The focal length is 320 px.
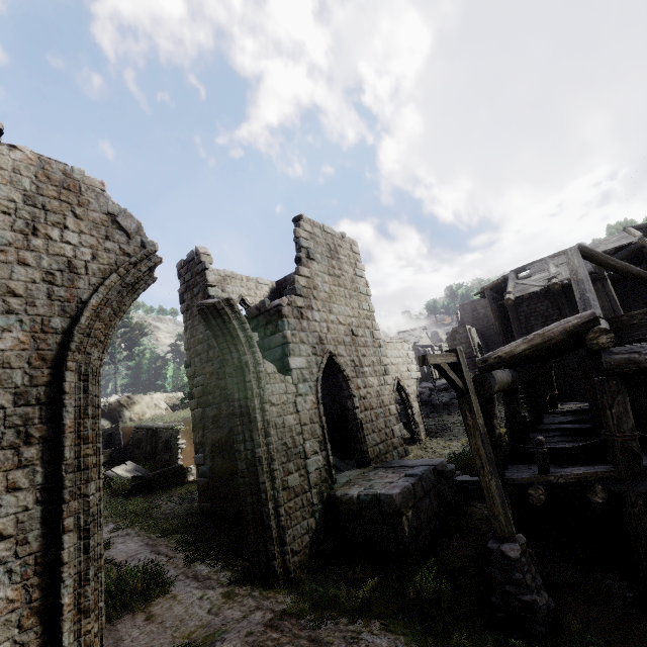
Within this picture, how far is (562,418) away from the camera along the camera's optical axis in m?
12.9

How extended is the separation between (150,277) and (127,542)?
856 centimetres

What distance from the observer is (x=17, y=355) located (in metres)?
5.15

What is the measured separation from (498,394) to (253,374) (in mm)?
25406

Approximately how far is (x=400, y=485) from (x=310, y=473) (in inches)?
96.6

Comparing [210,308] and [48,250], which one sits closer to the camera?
[48,250]

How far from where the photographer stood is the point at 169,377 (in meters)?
48.6

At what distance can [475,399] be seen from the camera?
256 inches

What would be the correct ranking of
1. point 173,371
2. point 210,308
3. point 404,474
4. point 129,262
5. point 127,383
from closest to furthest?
1. point 129,262
2. point 210,308
3. point 404,474
4. point 173,371
5. point 127,383

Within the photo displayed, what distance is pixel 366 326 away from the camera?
1402 centimetres

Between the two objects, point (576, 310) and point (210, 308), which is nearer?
point (210, 308)

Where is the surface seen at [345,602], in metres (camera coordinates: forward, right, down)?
(6.42, 0.43, 5.53)

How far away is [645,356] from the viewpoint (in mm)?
5684

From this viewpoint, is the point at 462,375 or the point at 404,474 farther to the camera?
the point at 404,474

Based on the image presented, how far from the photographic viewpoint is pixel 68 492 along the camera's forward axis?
493 cm

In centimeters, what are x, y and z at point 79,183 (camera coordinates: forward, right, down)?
(668, -504, -289)

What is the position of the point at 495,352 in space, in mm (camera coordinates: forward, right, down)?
(7578, 4038, 675)

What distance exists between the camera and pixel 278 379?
9250mm

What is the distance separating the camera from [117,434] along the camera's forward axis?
1006 inches

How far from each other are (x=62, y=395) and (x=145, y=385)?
55610 millimetres

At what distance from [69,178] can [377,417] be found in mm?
11429

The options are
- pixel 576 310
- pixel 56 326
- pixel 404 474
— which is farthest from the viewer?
pixel 576 310

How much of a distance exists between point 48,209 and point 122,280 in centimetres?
174
